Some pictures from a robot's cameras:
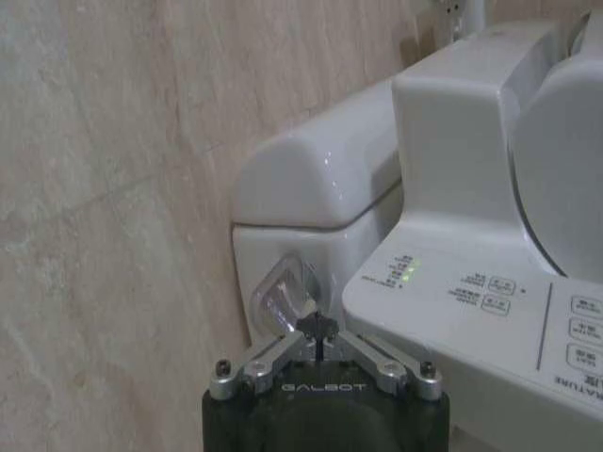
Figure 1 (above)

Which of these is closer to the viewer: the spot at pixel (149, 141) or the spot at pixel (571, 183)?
spot at pixel (571, 183)
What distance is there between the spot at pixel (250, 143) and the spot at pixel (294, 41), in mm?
142
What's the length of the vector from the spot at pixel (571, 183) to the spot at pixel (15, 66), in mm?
361
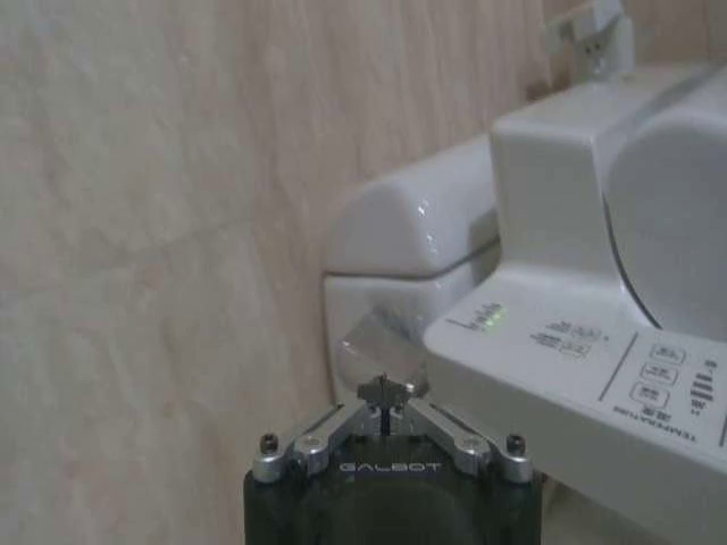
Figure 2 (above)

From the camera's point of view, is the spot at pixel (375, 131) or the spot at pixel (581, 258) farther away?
spot at pixel (375, 131)
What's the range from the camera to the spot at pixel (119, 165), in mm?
273
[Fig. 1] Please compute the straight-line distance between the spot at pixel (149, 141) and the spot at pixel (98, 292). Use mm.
104
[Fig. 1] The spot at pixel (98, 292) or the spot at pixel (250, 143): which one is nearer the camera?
spot at pixel (98, 292)
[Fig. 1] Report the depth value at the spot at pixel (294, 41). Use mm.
409
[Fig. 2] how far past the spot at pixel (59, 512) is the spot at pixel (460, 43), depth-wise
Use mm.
321
